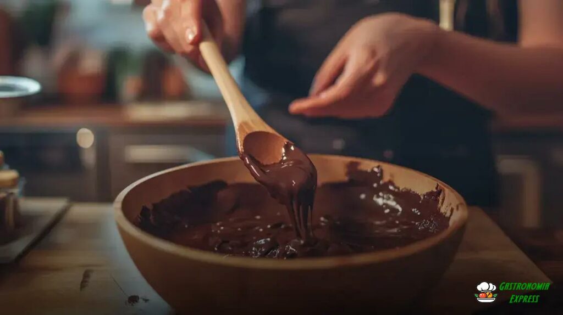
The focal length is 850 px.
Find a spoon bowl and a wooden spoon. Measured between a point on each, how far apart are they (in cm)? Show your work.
Spoon bowl: pixel (264, 146), depth ≈ 85.1 cm
Wooden spoon: pixel (241, 109), depth ≈ 85.7 cm
Offset across the image ≈ 4.5 cm
Depth offset = 85.7 − 85.1 = 0.6 cm
Straight-line distance = √(offset across the image² + depth offset²) = √(4.5² + 0.6²) = 4.5 cm
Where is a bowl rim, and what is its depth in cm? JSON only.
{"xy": [285, 263], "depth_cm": 62.3}
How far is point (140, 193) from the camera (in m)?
0.788
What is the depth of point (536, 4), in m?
1.003
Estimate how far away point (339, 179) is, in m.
0.885
